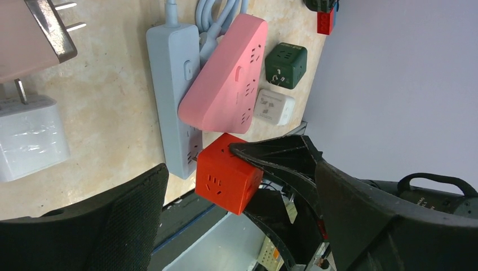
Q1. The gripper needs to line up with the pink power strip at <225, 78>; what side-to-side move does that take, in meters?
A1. Left by 0.017 meters

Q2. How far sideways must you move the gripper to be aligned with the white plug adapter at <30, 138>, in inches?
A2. Left by 5.2 inches

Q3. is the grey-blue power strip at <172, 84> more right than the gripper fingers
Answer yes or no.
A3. No

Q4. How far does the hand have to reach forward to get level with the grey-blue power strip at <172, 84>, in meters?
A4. Approximately 0.095 meters

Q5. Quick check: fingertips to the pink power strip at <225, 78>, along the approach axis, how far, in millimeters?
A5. Approximately 110 millimeters

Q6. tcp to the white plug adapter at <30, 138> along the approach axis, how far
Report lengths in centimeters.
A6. Approximately 1.3 centimeters

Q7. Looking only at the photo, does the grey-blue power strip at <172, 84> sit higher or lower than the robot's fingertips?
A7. Higher

